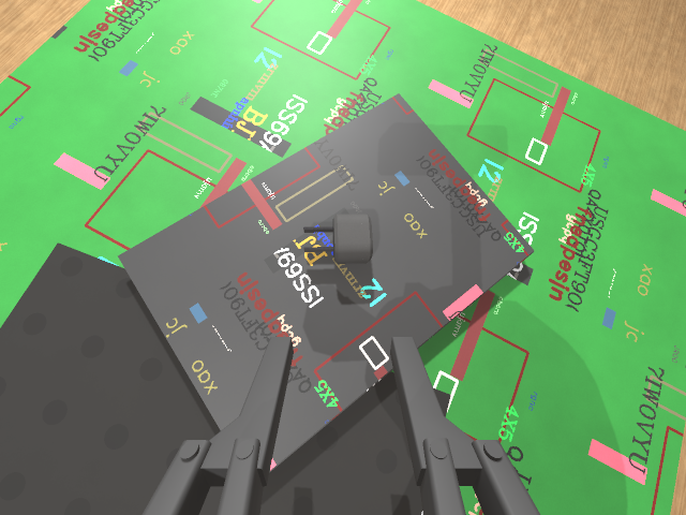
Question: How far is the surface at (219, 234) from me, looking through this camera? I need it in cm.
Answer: ~17.0 cm

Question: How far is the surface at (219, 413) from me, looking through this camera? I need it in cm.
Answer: ~14.8 cm

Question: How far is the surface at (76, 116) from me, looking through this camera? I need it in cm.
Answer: ~19.4 cm

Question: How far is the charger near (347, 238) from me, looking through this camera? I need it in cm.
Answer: ~15.2 cm

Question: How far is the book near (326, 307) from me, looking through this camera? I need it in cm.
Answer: ~16.5 cm

